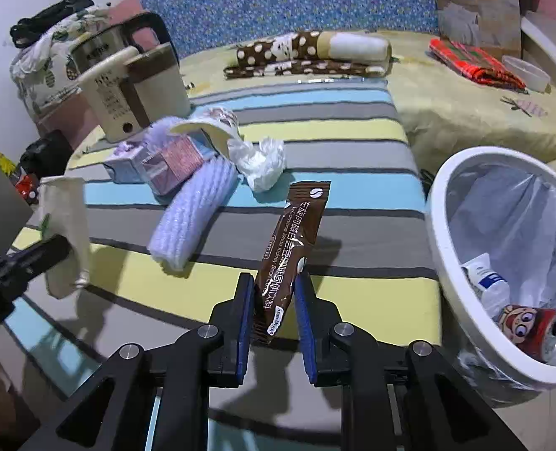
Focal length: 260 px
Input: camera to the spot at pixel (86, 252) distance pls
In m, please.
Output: Roughly 0.157 m.
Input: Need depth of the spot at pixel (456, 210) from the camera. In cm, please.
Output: It's about 22.5 cm away.
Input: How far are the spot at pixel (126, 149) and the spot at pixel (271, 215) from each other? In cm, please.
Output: That's roughly 21.7 cm.
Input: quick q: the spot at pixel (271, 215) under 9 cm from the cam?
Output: no
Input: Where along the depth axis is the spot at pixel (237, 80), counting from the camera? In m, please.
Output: The depth is 0.689 m.
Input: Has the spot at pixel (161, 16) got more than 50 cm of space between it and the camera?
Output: yes
